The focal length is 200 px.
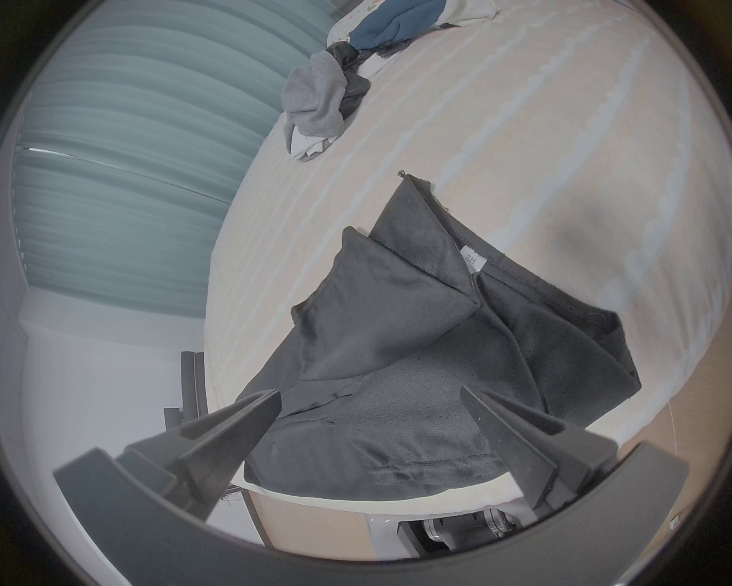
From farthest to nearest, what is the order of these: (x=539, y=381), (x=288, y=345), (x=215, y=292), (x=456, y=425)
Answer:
(x=215, y=292)
(x=288, y=345)
(x=456, y=425)
(x=539, y=381)

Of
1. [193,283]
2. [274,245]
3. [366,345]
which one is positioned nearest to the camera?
[366,345]

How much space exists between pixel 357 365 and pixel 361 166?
236 mm

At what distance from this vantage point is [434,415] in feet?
0.371

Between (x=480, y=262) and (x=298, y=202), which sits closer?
(x=480, y=262)

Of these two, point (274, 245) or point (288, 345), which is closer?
point (288, 345)

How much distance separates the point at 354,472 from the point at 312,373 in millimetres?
111

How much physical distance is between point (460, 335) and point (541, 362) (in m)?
0.051

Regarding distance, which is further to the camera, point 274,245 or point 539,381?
point 274,245

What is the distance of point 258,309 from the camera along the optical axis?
1.212ft

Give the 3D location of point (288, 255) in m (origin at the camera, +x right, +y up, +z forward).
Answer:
(-0.129, 0.062, 0.315)

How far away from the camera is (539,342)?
0.084 m

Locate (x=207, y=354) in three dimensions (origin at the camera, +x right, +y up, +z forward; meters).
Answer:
(-0.773, -0.302, 0.787)

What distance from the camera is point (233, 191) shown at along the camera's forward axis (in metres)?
1.236

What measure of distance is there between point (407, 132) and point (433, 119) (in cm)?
3.4

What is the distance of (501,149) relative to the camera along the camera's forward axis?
12.0 centimetres

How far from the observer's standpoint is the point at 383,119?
220 mm

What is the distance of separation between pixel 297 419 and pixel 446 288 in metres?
0.236

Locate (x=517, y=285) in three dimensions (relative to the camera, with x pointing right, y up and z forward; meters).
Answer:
(0.096, 0.005, 0.107)

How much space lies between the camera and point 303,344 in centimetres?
23.1

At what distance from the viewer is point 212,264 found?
44.28 inches

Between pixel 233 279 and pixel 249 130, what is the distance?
45.95 inches

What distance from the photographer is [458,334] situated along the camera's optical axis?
116 mm
